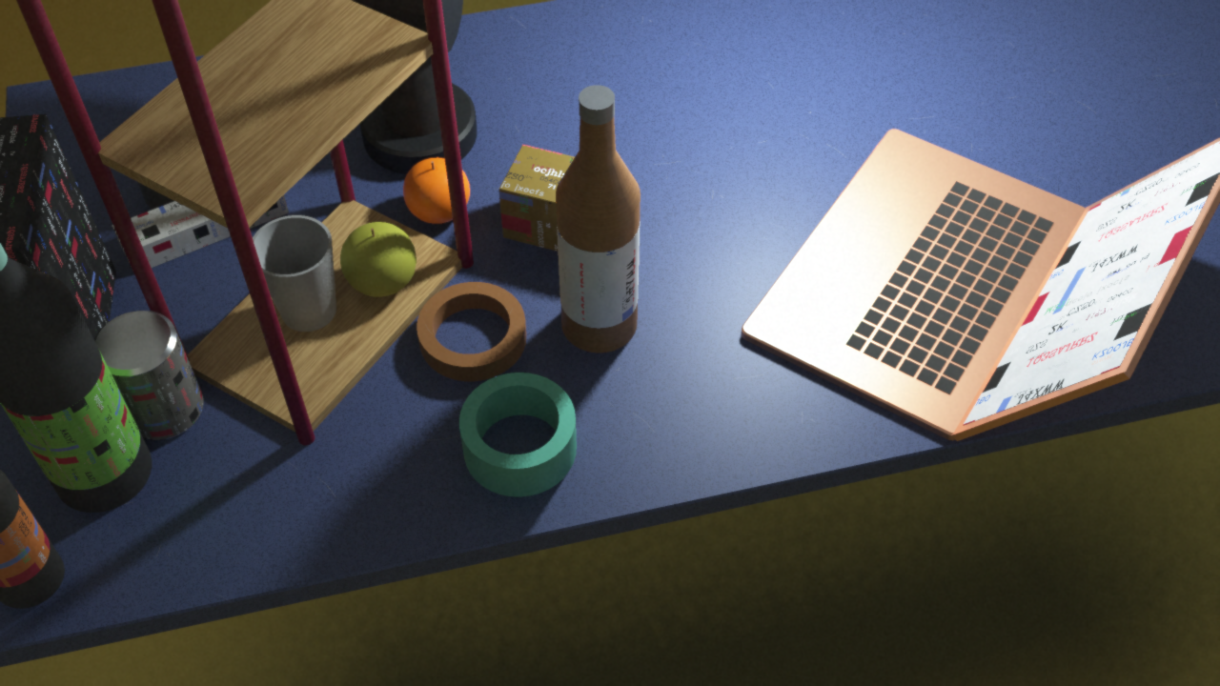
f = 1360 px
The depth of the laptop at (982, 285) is 1.4 meters.
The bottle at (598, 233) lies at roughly 1.2 meters from the camera.
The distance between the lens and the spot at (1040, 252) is 1.4 meters.
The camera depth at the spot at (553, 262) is 1.4 meters.
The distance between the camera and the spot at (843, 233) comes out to 1.4 meters.
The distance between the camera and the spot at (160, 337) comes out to 1.2 meters.
